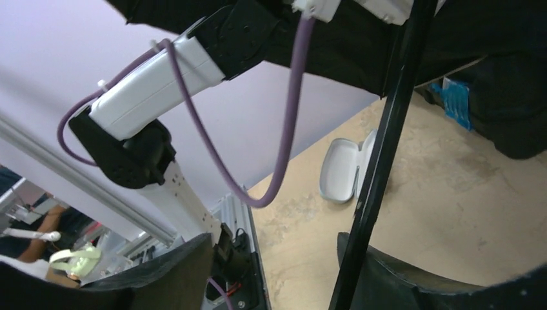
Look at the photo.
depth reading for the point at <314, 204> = 664 mm
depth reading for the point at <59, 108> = 649 mm
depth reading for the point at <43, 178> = 863 mm
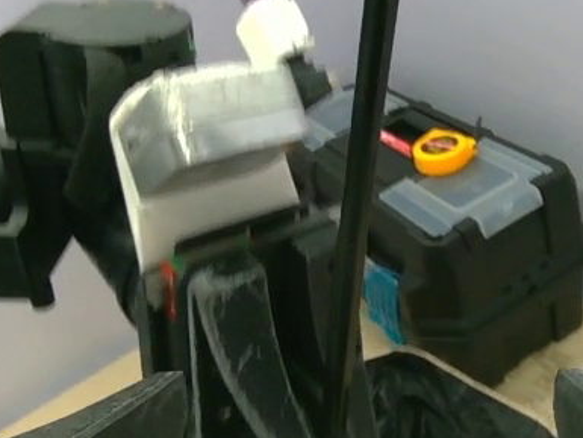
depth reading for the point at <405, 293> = 614 mm
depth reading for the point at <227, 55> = 845 mm
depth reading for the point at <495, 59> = 693 mm
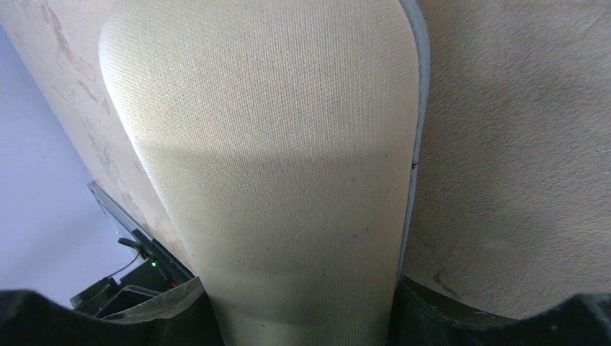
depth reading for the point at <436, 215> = 111 mm
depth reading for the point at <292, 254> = 77 mm
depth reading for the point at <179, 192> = 72 mm
